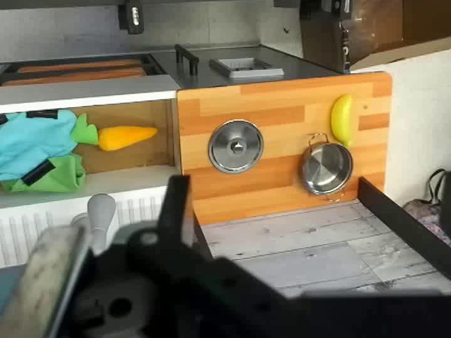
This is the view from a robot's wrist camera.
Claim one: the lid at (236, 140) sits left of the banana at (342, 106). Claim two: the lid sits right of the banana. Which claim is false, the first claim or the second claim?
the second claim
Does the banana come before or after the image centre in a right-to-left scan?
before
